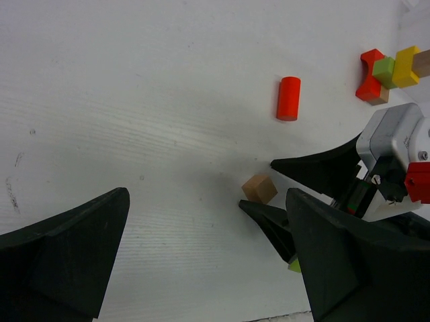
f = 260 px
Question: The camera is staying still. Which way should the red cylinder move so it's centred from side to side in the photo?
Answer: left

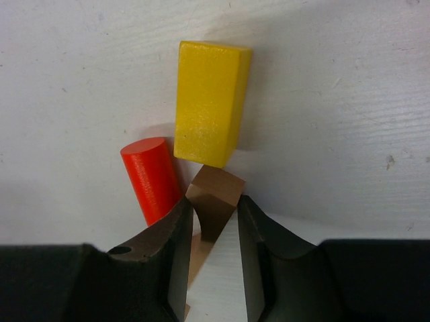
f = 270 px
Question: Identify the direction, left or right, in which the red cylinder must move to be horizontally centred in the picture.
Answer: right

